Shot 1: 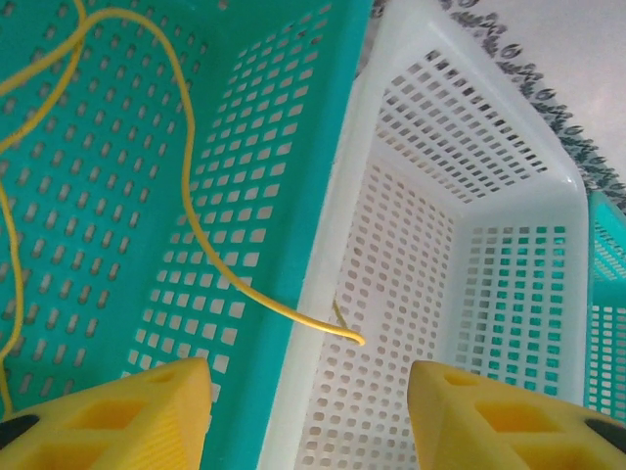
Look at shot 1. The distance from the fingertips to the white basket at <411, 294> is 25.7 centimeters.
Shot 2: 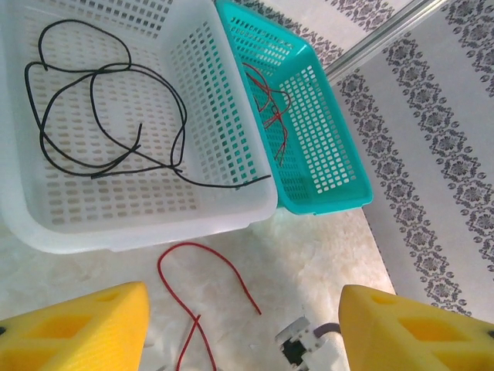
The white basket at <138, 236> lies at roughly 23.5 centimeters from the camera.
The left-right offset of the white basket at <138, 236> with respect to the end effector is 8.2 centimeters left.
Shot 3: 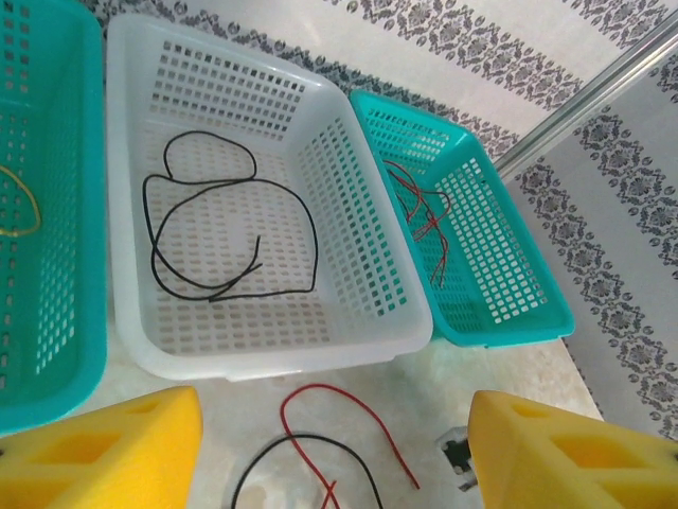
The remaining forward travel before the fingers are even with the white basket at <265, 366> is 14.5 centimeters.
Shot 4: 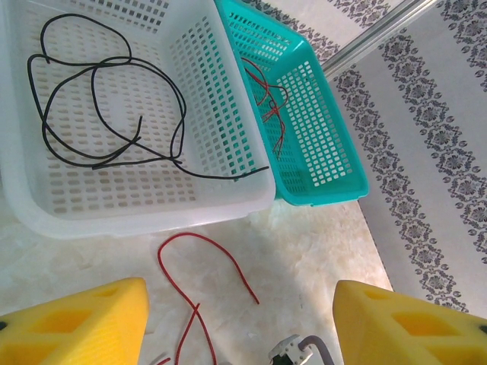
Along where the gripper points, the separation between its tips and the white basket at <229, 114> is 32.9 centimeters.
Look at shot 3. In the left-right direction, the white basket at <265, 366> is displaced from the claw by 4.6 centimeters left.
